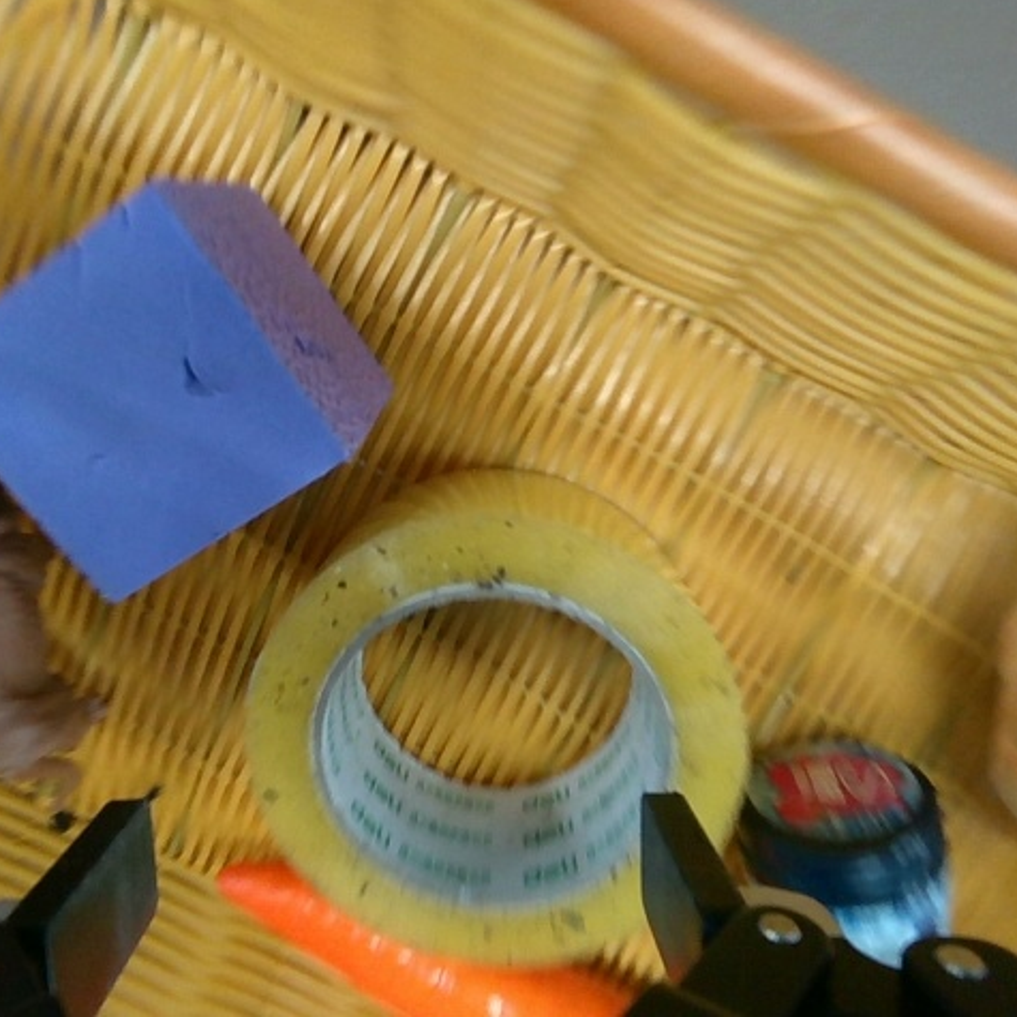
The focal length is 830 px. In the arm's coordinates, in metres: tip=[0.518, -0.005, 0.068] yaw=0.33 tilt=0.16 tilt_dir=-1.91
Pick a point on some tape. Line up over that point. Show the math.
Tape: at (499, 876)
Going straight down, the gripper lands at: (434, 677)
Offset right in the picture ≈ 0.019 m
Offset up in the picture ≈ -0.038 m
Picture right, in the arm's axes = (cos(yaw), sin(yaw)) = (cos(0.33), sin(0.33)) = (0.946, 0.324)
Picture up, in the arm's axes = (-sin(yaw), cos(yaw)) = (-0.324, 0.946)
Move = offset right × picture right + offset up × picture up = 0.019 × (0.946, 0.324) + (-0.038) × (-0.324, 0.946) = (0.030, -0.030) m
Target = tip + move = (0.518, -0.005) + (0.030, -0.030) = (0.548, -0.035) m
Distance to move = √(0.030² + (-0.030)²) = 0.042 m
Already lined up (within 0.02 m)? 0.042 ≥ 0.02, so no
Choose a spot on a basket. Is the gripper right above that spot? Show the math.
Basket: at (666, 277)
Going straight down, the gripper lands at: (434, 677)
Offset right in the picture ≈ 0.054 m
Offset up in the picture ≈ 0.102 m
Picture right, in the arm's axes = (cos(yaw), sin(yaw)) = (cos(0.33), sin(0.33)) = (0.946, 0.324)
Picture up, in the arm's axes = (-sin(yaw), cos(yaw)) = (-0.324, 0.946)
Move = offset right × picture right + offset up × picture up = 0.054 × (0.946, 0.324) + 0.102 × (-0.324, 0.946) = (0.018, 0.114) m
Target = tip + move = (0.518, -0.005) + (0.018, 0.114) = (0.536, 0.109) m
Distance to move = √(0.018² + 0.114²) = 0.115 m
Lined up (within 0.02 m)? 0.115 ≥ 0.02, so no
